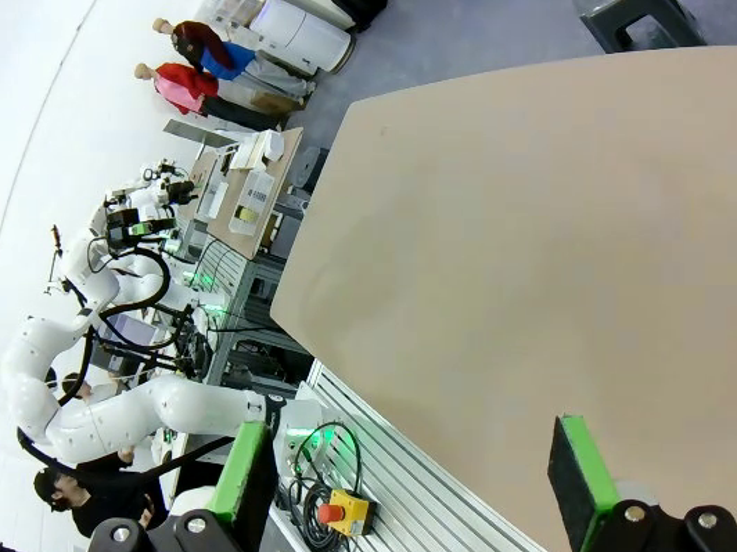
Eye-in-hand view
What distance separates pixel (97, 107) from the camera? It's 445.1 centimetres away.
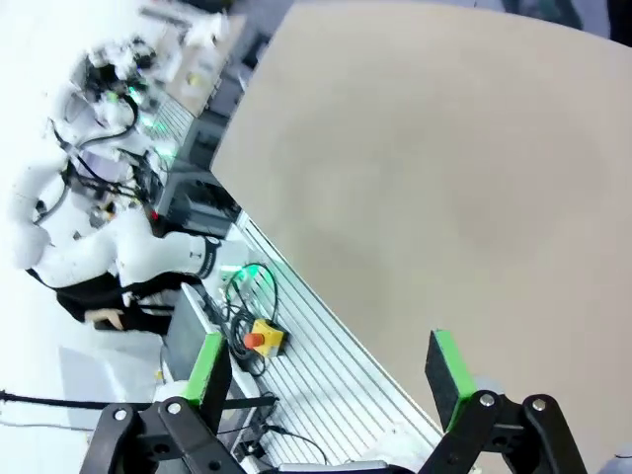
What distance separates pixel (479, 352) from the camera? It's 41.9 centimetres away.
